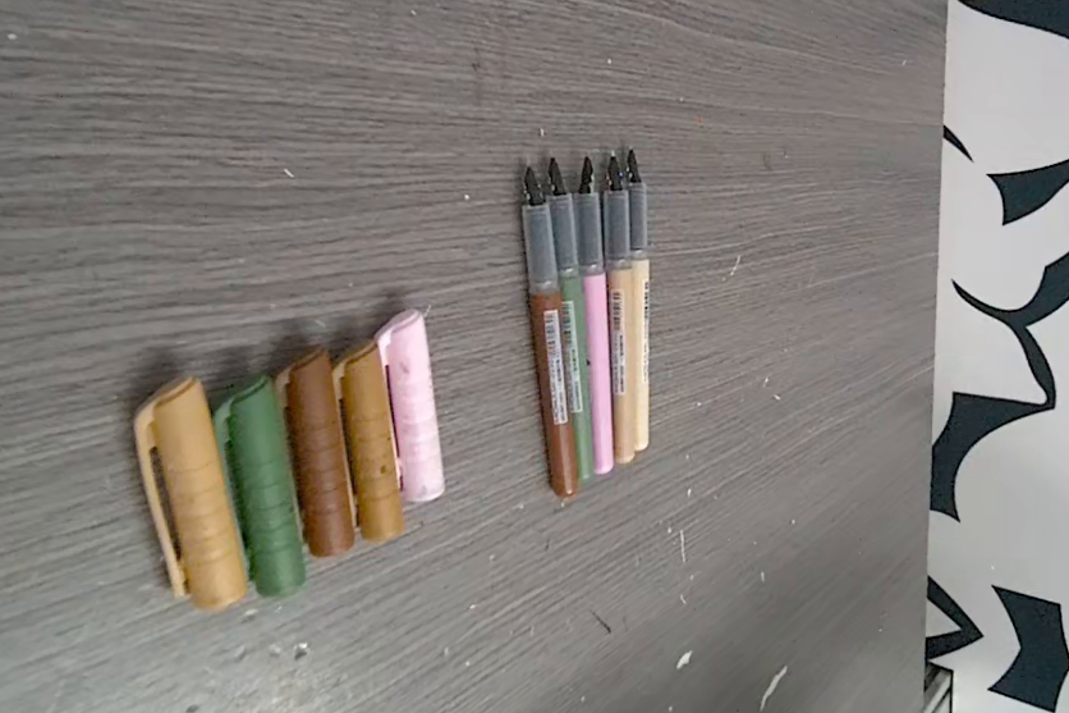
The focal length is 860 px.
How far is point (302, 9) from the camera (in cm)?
24.8
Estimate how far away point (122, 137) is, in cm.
21.2
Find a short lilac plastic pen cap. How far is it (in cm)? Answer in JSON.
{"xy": [407, 334], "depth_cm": 27.2}
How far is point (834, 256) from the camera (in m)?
0.56
